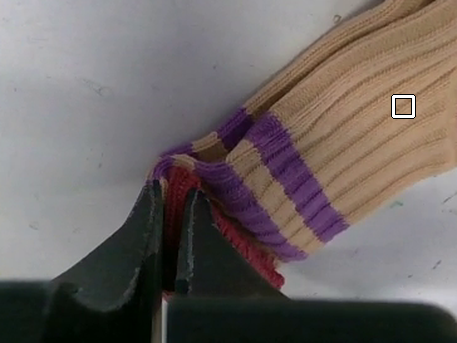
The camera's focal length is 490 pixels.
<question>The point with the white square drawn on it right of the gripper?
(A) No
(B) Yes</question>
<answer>B</answer>
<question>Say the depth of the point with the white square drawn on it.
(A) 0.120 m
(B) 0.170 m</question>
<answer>B</answer>
